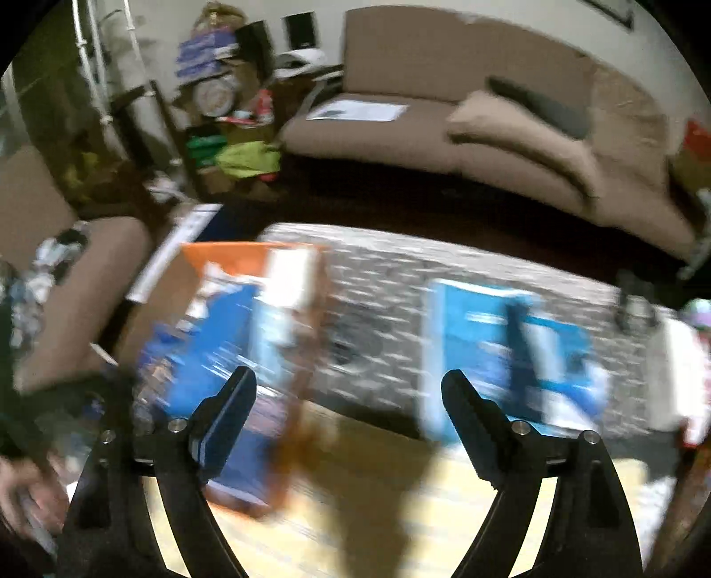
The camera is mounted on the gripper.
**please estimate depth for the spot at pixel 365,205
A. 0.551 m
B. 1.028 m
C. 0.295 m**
B.

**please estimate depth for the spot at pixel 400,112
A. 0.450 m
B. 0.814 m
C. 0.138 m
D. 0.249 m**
B.

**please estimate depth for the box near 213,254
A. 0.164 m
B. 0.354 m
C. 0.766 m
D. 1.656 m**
B.

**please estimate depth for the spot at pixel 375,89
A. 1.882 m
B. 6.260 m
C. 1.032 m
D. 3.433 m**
C.

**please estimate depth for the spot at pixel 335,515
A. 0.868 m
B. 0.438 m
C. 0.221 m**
C.

